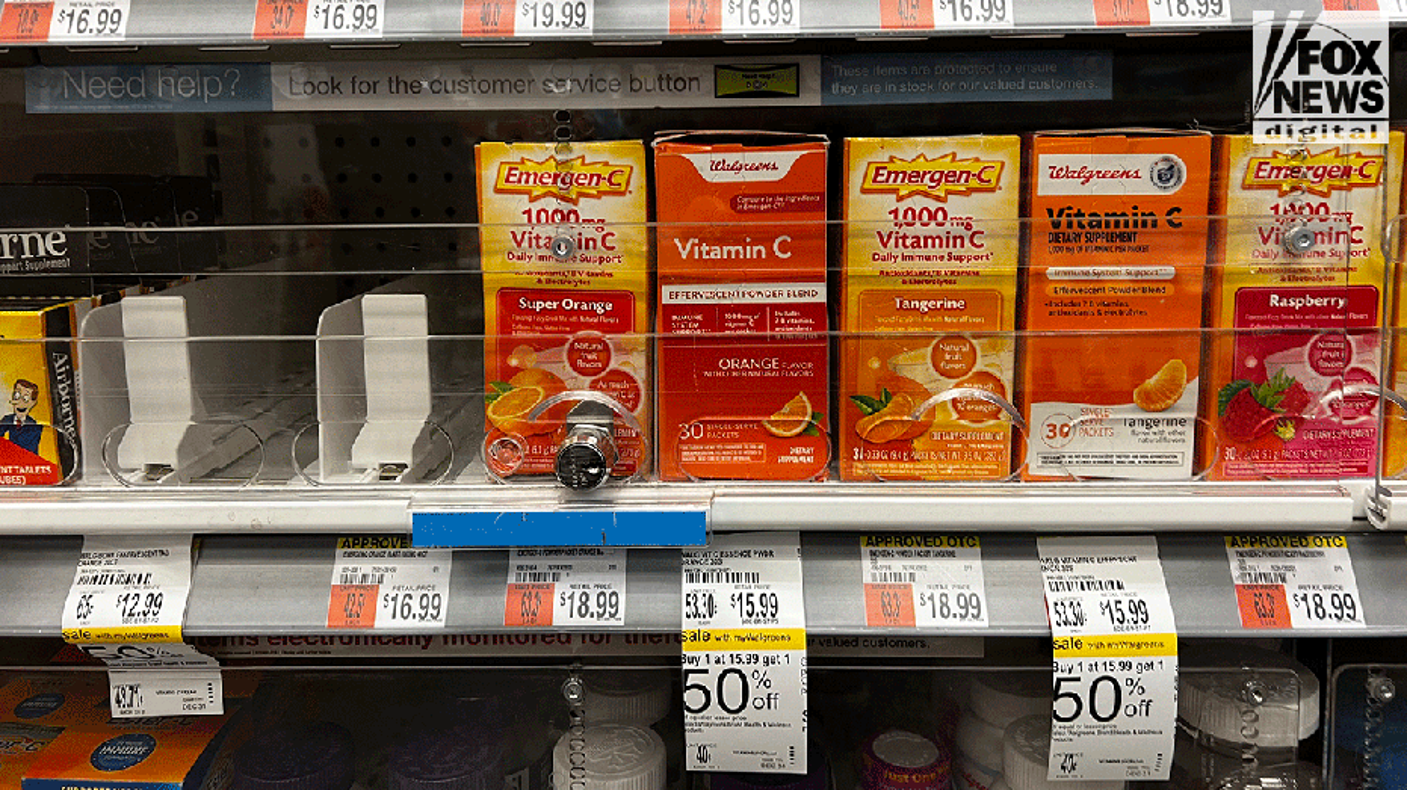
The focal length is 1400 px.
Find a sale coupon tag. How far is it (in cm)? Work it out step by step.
Pixel: (744, 653)
Endpoints: (744, 535), (747, 771)
Span in pixels = sqrt((747 - 744)**2 + (771 - 535)**2) = 236 px
Actual span ~ 10.1 cm
Distance = focal length * actual span / span in pixels = 1400 * 10.1 / 236 = 59.9 cm
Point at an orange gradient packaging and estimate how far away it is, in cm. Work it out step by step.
Pixel: (1116, 304)
Endpoints: (1103, 476), (1128, 132)
Span in pixels = sqrt((1128 - 1103)**2 + (476 - 132)**2) = 345 px
Actual span ~ 14.5 cm
Distance = focal length * actual span / span in pixels = 1400 * 14.5 / 345 = 58.8 cm
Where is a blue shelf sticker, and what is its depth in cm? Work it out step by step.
Pixel: (559, 527)
Endpoints: (411, 530), (708, 527)
Span in pixels = sqrt((708 - 411)**2 + (530 - 527)**2) = 297 px
Actual span ~ 12.2 cm
Distance = focal length * actual span / span in pixels = 1400 * 12.2 / 297 = 57.5 cm
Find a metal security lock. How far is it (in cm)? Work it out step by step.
Pixel: (587, 447)
Endpoints: (578, 490), (597, 404)
Span in pixels = sqrt((597 - 578)**2 + (490 - 404)**2) = 88 px
Actual span ~ 3.7 cm
Distance = focal length * actual span / span in pixels = 1400 * 3.7 / 88 = 58.9 cm
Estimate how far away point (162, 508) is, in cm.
58.9
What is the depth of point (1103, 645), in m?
0.589
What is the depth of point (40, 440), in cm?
61.0
